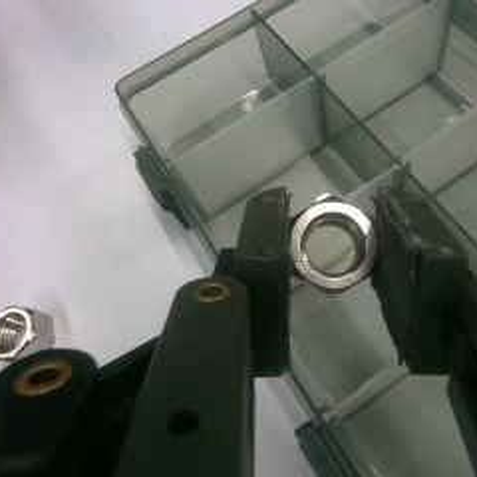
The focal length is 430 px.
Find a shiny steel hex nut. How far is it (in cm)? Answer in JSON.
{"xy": [326, 213], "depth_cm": 9.1}
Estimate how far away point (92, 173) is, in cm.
20.6
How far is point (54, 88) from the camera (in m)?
0.234
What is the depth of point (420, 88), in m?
0.196
